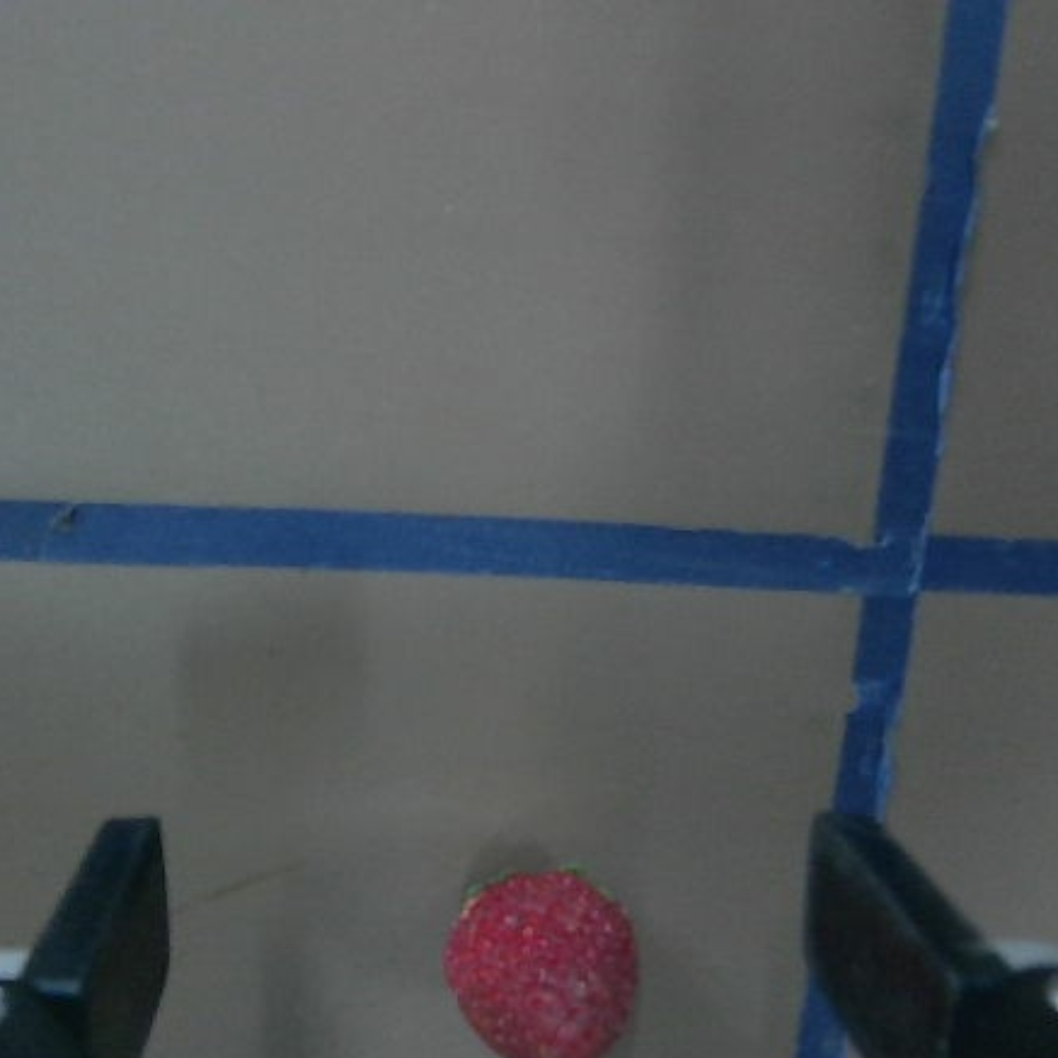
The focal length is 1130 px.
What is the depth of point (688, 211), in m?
0.178
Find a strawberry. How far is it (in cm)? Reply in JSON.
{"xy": [541, 967], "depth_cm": 17.7}
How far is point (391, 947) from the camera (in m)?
0.200
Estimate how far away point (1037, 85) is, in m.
0.179
